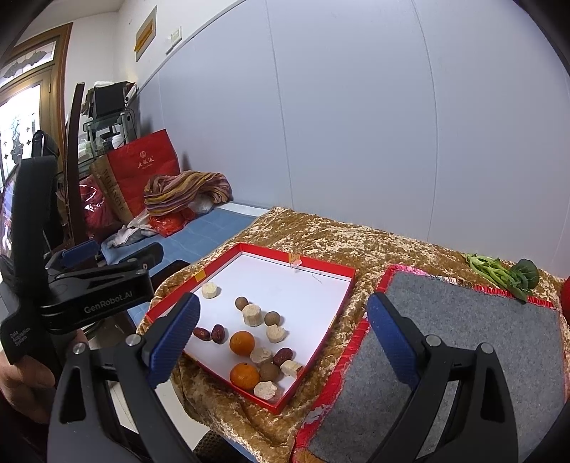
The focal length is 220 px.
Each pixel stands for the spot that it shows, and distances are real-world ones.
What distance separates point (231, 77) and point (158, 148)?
408 mm

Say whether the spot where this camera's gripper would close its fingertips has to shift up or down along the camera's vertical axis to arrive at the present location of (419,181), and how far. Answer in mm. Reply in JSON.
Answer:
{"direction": "up", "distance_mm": 152}

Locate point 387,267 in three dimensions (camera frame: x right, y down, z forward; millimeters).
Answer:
(198, 60, 381)

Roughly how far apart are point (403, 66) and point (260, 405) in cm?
60.3

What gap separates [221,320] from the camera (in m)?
0.32

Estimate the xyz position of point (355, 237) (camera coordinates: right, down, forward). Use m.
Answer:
(0.162, 0.005, 0.474)

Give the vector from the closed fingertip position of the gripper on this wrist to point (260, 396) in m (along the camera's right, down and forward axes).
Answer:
(-0.025, 0.135, 0.059)

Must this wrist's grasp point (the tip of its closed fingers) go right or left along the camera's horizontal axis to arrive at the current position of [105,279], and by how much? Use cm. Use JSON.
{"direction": "left", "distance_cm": 11.2}

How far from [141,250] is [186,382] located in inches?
7.32

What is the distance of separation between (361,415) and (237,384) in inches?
5.41

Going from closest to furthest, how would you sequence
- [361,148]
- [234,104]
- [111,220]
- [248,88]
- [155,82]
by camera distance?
[361,148] → [248,88] → [234,104] → [111,220] → [155,82]

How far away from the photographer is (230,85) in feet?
1.88

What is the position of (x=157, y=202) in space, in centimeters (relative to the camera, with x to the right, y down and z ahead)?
(-40.6, -10.9, 62.6)

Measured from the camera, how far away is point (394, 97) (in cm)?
34.3

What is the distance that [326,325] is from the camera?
0.954ft

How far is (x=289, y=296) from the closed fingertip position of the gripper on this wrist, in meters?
0.23

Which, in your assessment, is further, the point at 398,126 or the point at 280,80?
the point at 280,80

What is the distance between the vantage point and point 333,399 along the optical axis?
0.18m

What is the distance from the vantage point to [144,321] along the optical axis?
0.30 m

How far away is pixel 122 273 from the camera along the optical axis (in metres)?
0.11

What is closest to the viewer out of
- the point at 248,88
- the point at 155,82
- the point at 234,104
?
the point at 248,88

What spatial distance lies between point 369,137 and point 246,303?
1.359 ft

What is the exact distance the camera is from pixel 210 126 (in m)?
0.71

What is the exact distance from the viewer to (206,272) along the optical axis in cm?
41.1

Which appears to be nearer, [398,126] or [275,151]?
[398,126]

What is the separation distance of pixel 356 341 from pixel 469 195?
37.5 cm

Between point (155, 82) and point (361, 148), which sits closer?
point (361, 148)
